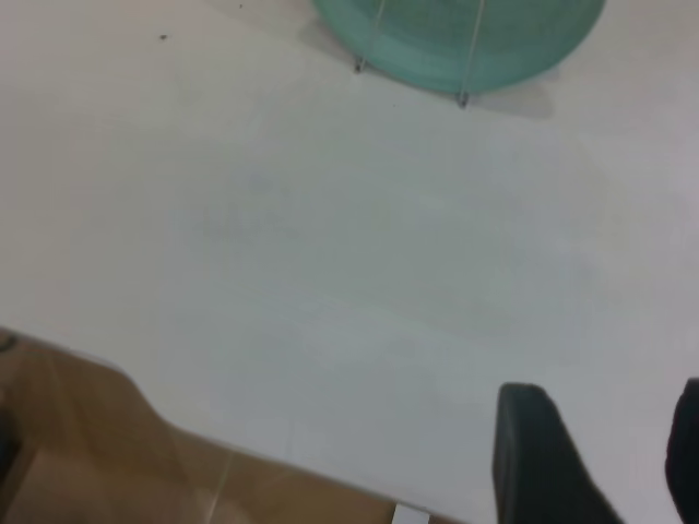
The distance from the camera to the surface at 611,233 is 47.7cm.
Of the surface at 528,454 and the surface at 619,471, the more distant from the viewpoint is the surface at 619,471.
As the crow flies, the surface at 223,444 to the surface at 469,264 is 20.1cm.
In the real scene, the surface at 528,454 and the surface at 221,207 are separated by 38.5cm, point to point.
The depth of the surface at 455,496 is 39.9cm.
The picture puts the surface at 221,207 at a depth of 46.0cm.
